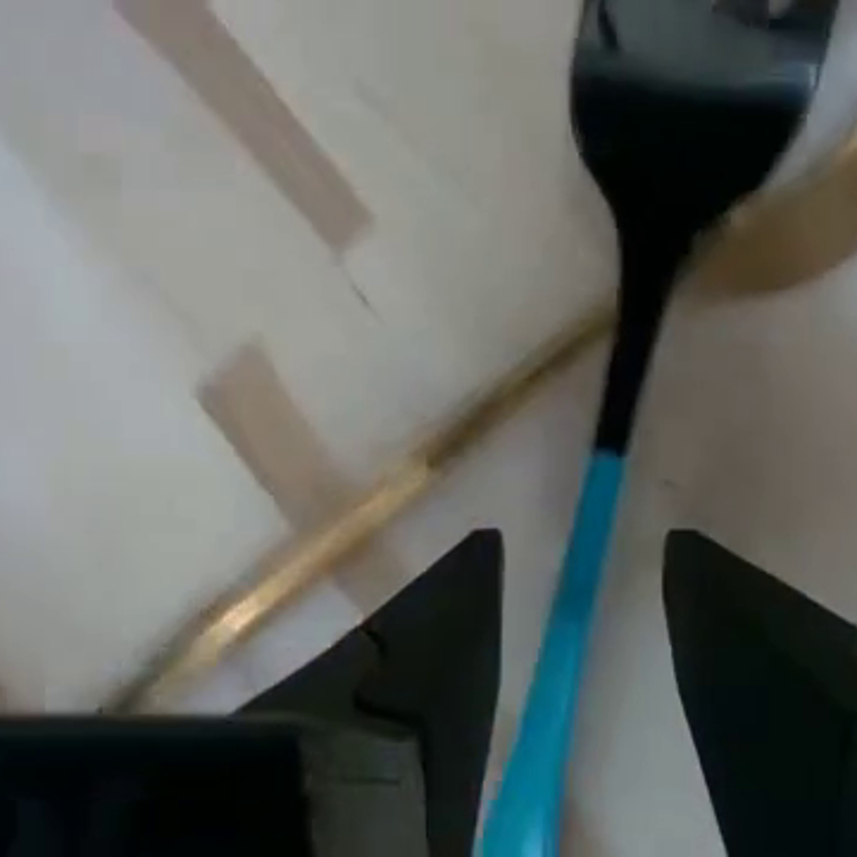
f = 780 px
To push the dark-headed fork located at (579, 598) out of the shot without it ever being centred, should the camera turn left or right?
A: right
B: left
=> B
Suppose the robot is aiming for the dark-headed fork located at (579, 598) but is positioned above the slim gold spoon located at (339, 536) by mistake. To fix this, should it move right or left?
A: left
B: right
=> B
